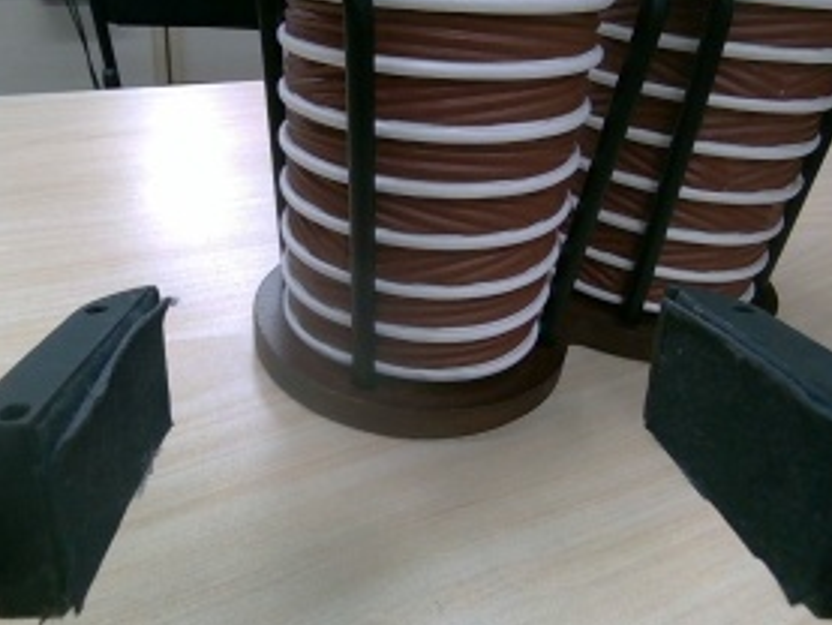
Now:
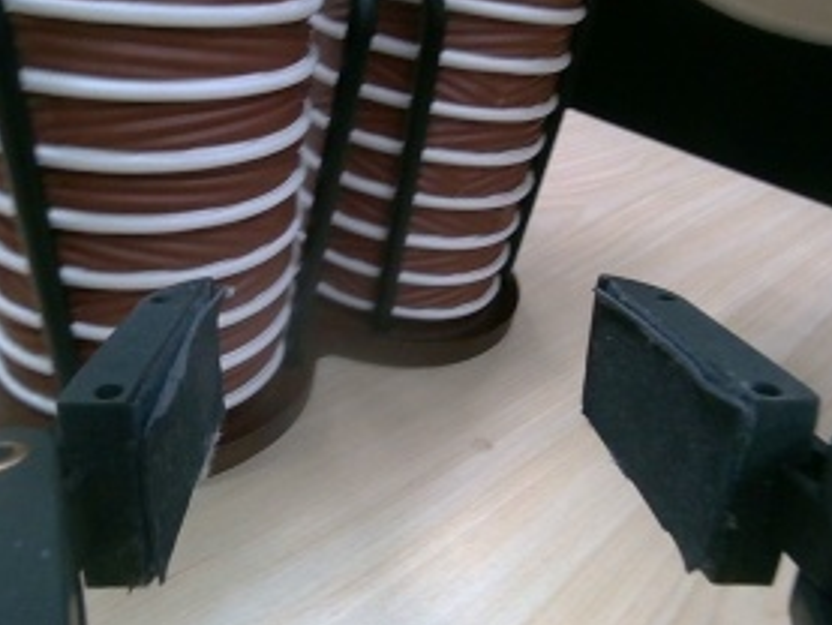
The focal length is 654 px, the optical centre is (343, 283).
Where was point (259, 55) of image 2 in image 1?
[561, 42]
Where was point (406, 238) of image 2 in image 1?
[667, 232]
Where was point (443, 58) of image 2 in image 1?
[725, 50]
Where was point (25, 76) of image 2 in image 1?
[377, 59]
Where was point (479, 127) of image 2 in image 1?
[755, 119]
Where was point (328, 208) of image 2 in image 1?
[599, 192]
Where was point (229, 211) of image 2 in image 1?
[518, 184]
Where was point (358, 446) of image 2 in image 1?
[610, 427]
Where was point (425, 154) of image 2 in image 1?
[695, 146]
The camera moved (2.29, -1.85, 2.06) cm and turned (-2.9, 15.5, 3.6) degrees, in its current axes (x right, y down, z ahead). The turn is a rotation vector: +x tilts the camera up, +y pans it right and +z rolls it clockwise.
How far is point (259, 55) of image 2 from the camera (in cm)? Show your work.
In image 1: (561, 42)
Lens distortion: small
Corrected for the turn = (561, 42) rotated by (2.9, -15.5, -3.6) degrees = (363, 9)
Parallax in x = 363 - 259 = 104 px
Pixels from centre = 363 - 343 = 20 px
Depth = (focal length * move right - pixels from centre * move ahead) / parallax = (654 * 2.29 - 20 * 2.06) / 104 = (1497.66 - 41.2) / 104 = 1456.46 / 104 = 14.0 cm
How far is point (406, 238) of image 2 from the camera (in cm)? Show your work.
In image 1: (667, 232)
Lens distortion: small
Corrected for the turn = (667, 232) rotated by (2.9, -15.5, -3.6) degrees = (465, 191)
Parallax in x = 465 - 406 = 59 px
Pixels from centre = 465 - 343 = 122 px
Depth = (focal length * move right - pixels from centre * move ahead) / parallax = (654 * 2.29 - 122 * 2.06) / 59 = (1497.66 - 251.32) / 59 = 1246.34 / 59 = 21.1 cm
